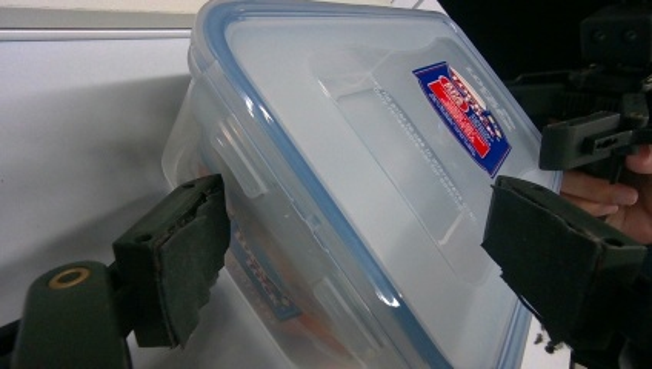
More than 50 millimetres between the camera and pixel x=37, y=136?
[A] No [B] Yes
[B] Yes
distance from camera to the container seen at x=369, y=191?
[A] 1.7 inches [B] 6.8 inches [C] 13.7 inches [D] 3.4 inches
[D] 3.4 inches
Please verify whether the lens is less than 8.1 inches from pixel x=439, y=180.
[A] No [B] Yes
[B] Yes
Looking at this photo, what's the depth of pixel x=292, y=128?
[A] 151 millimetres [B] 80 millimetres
[B] 80 millimetres
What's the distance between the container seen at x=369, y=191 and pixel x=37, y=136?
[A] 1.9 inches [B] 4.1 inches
[B] 4.1 inches
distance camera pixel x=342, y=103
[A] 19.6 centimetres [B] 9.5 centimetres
[B] 9.5 centimetres
